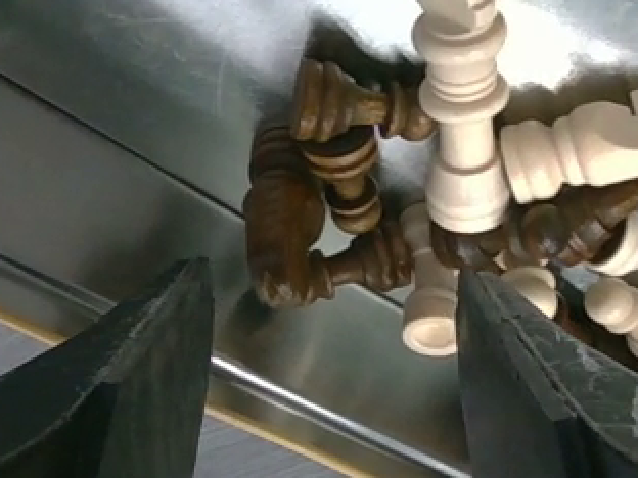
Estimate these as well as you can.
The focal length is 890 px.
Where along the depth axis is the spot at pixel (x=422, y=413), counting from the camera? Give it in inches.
8.4 inches.
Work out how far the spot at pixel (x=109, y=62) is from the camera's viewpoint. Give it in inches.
7.0 inches.
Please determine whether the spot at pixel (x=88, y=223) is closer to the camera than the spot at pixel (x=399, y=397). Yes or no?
Yes.
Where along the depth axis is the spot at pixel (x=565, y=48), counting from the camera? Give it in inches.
6.5 inches.
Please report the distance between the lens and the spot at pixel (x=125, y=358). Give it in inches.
4.0 inches.
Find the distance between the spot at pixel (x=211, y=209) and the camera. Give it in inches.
8.1 inches.
